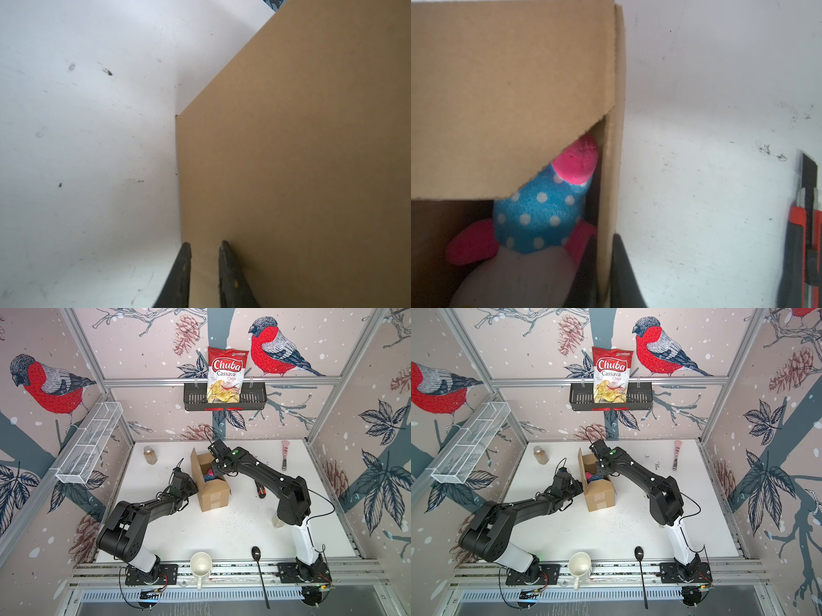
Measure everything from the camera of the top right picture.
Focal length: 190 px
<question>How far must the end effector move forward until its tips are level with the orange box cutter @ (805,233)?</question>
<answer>7.4 centimeters</answer>
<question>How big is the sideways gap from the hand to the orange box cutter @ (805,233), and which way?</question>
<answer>21.6 centimeters to the right</answer>
